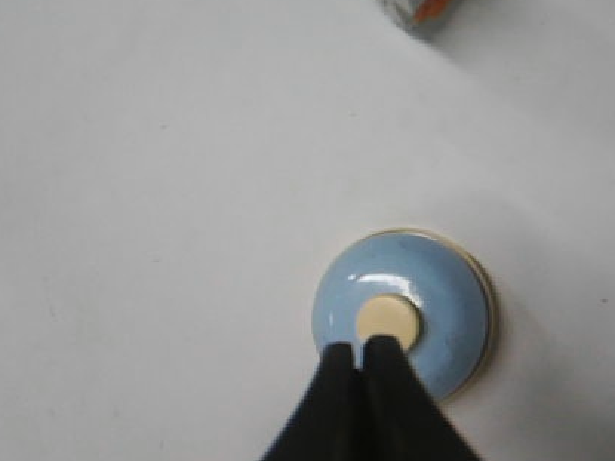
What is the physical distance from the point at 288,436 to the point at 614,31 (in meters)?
0.223

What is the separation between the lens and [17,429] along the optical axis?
297 millimetres

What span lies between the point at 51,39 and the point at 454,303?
0.197 meters

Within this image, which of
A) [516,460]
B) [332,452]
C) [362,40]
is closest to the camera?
[332,452]

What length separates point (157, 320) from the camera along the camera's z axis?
0.941 feet

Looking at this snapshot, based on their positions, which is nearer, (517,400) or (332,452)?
(332,452)

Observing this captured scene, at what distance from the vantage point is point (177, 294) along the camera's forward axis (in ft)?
0.938

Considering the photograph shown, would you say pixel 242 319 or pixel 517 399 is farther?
pixel 242 319

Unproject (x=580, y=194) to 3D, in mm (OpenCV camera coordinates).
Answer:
(97, -13, 253)

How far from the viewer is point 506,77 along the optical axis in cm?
26.2

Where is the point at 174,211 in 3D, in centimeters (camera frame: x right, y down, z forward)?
(-5.2, -0.8, 28.9)

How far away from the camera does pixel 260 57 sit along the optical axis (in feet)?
0.933

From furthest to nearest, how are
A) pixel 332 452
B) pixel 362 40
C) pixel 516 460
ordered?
pixel 362 40 → pixel 516 460 → pixel 332 452

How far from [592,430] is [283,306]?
11.7cm

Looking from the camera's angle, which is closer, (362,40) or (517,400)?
(517,400)

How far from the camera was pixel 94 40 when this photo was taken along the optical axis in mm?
301

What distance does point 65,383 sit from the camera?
294mm

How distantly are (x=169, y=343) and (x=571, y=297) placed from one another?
149 millimetres

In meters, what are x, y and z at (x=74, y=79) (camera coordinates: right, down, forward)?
(-0.094, -0.061, 0.302)

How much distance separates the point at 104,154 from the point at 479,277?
155 mm

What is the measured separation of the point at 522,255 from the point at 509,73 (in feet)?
0.219

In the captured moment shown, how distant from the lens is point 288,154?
28.0 centimetres

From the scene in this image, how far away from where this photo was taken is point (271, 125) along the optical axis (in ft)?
0.925
